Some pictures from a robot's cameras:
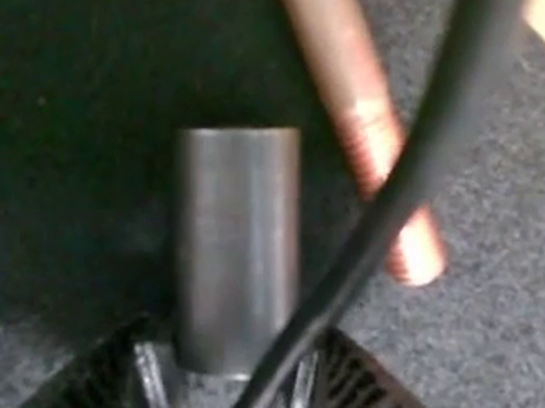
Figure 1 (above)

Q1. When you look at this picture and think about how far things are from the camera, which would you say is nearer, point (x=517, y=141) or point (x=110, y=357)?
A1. It looks like point (x=110, y=357) is nearer.

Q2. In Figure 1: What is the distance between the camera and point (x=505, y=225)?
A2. Close to 151 mm.

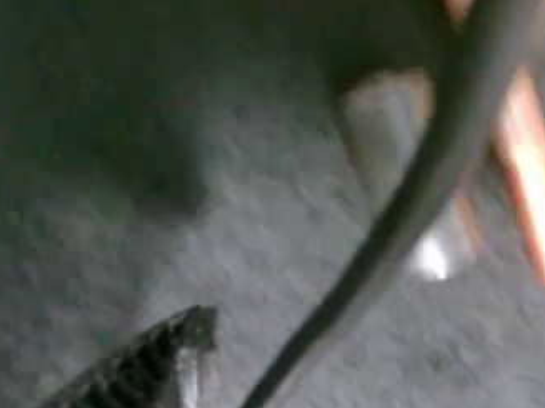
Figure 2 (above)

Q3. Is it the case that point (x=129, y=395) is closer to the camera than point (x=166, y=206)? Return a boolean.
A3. true

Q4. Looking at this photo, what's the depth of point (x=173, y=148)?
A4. The depth is 136 mm.

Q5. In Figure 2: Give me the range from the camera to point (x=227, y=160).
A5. Roughly 137 mm from the viewpoint.

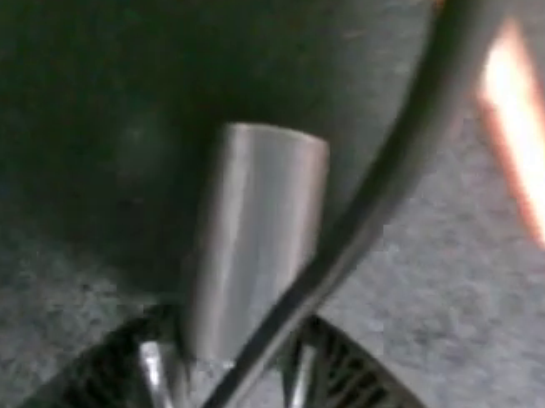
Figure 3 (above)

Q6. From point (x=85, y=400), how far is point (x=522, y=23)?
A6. Straight line: 85 mm.

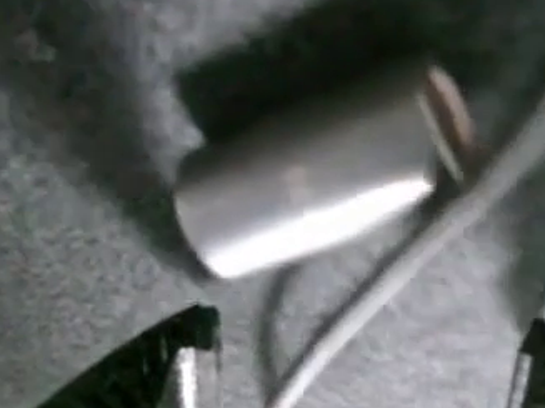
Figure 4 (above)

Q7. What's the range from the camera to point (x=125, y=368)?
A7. Approximately 109 mm.

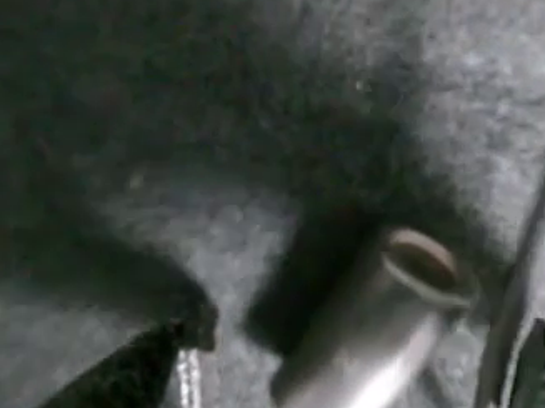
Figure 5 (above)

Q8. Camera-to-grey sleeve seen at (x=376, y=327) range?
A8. The camera is 116 mm from the grey sleeve seen at (x=376, y=327).

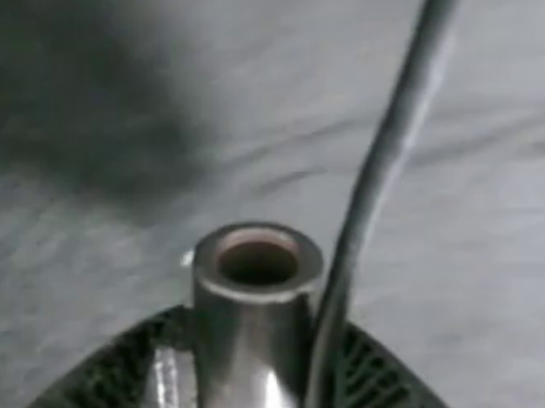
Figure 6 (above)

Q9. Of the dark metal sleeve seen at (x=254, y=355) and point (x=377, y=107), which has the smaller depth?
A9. The dark metal sleeve seen at (x=254, y=355) is the nearer one.

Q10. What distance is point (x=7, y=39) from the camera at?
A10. Point (x=7, y=39) sits about 127 mm away.

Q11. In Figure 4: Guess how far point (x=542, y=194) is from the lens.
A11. Roughly 100 mm.

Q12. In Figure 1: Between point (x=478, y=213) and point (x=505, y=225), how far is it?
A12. About 6 mm apart.

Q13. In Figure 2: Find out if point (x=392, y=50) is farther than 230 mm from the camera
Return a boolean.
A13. false

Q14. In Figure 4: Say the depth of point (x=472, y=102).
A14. 92 mm.

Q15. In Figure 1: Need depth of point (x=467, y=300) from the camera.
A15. Approximately 154 mm.

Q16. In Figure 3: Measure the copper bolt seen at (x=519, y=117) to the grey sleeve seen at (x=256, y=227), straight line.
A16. They're about 44 mm apart.

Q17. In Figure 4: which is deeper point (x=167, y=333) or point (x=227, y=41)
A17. Point (x=167, y=333) sits farther back.

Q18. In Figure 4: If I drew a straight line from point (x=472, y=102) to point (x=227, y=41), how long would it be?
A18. Around 31 mm, point to point.

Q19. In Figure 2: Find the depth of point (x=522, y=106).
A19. That's 128 mm.

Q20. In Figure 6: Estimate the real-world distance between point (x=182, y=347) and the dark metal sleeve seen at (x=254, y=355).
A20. Just about 13 mm.

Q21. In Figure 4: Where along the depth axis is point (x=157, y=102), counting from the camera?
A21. Maybe 98 mm.

